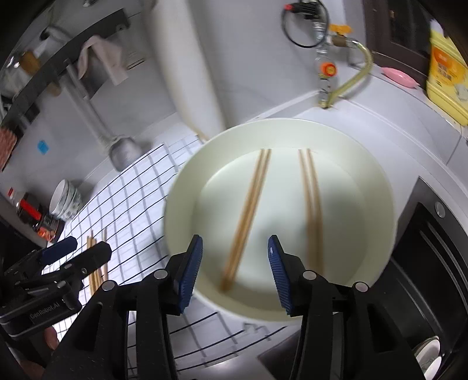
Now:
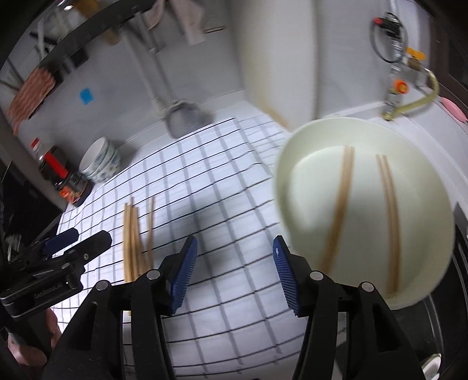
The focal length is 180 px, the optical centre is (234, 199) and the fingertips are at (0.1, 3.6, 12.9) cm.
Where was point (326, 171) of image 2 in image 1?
[238, 182]
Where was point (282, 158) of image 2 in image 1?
[183, 181]
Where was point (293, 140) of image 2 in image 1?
[195, 160]
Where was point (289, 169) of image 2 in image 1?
[199, 187]
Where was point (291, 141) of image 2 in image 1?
[191, 161]
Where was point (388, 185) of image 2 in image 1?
[310, 179]
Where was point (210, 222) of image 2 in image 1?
[143, 244]
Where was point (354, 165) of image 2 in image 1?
[268, 168]
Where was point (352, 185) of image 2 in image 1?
[262, 190]
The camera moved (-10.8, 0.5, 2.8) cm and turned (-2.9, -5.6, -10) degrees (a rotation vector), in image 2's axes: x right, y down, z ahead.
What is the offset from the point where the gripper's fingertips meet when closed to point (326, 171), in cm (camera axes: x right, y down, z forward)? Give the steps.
Same point in image 1: (238, 182)
Lens distortion: too large to triangulate
Depth by eye ≈ 25.6 cm
Right of the camera ≈ 14.4 cm
Down from the camera ≈ -4.3 cm
From the fingertips = (right, down, depth) - fingertips = (14.4, -4.3, 25.6) - (0.1, 3.6, 12.9) = (14.3, -7.9, 12.7) cm
If I closed now, would that point be between the fingertips? no
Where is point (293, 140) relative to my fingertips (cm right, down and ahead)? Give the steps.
Same point in image 1: (195, 160)
Lens distortion: too large to triangulate
Depth by eye ≈ 24.0 cm
Right of the camera ≈ 8.5 cm
Down from the camera ≈ -8.4 cm
From the fingertips = (right, down, depth) - fingertips = (8.5, -8.4, 24.0) - (0.1, 3.6, 12.9) = (8.4, -12.0, 11.1) cm
If I closed now, would that point be between the fingertips? no
